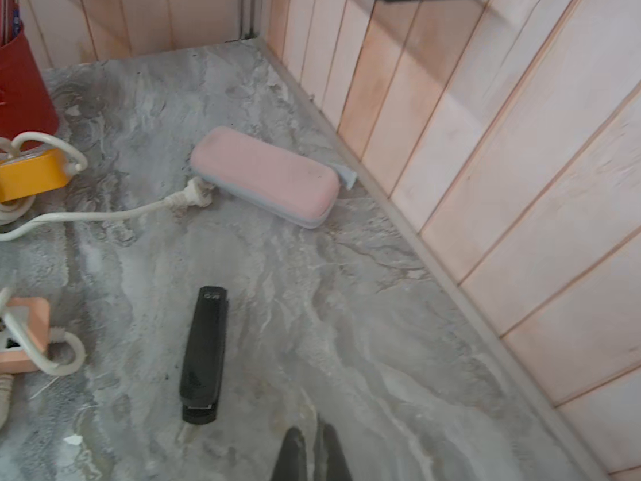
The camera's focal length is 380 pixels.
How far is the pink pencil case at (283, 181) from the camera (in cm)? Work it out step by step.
True size ≈ 17.2 cm
Edges: (198, 143), (333, 204)
Size in pixels = sqrt((333 - 198)^2 + (204 - 143)^2) = 148 px
Distance = focal length * true size / size in pixels = 380 * 17.2 / 148 = 44.2 cm
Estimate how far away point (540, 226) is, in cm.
36.3
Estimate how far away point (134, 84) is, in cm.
55.9
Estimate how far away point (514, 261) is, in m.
0.396
